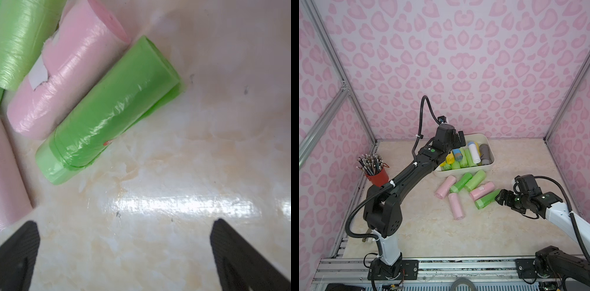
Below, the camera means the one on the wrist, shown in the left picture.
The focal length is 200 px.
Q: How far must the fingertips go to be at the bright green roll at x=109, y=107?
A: Close to 3.2 in.
